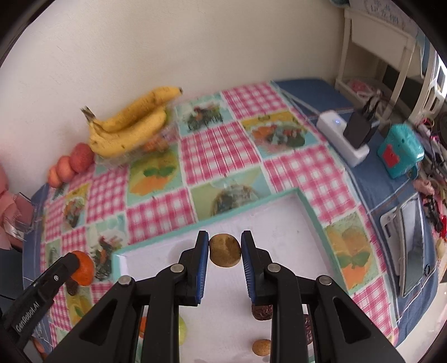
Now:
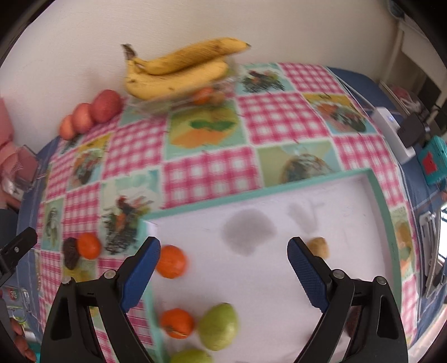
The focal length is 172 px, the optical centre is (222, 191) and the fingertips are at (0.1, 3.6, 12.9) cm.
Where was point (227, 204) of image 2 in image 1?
[171, 238]
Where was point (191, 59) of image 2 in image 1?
[135, 115]
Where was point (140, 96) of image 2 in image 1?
[102, 155]
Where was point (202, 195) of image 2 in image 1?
[153, 232]
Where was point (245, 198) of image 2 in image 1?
[183, 231]
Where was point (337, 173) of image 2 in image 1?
[265, 198]
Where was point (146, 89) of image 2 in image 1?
[105, 149]
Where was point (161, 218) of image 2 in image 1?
[128, 252]
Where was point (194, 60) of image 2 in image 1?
[138, 115]
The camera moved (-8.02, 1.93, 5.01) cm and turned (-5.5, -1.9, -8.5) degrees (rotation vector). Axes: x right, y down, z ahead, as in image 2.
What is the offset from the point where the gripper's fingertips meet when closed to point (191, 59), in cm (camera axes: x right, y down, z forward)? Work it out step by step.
Same point in image 1: (135, 115)
Lens distortion: too large to triangulate
Depth ≈ 21.2 cm
Right of the camera ≈ -5.1 cm
Down from the camera ≈ -21.2 cm
From the fingertips = (right, down, depth) − fingertips = (-5.1, -21.2, 21.2) − (0.1, 3.6, 12.9) = (-5.2, -24.8, 8.3) cm
Between the fingers? no
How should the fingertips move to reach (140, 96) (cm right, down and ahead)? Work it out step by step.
Same point in image 1: (102, 155)
Lens distortion: too large to triangulate
Depth ≈ 21.2 cm
Right of the camera ≈ -12.7 cm
Down from the camera ≈ -14.7 cm
From the fingertips = (right, down, depth) − fingertips = (-12.7, -14.7, 21.2) − (0.1, 3.6, 12.9) = (-12.8, -18.3, 8.3) cm
Between the fingers? no
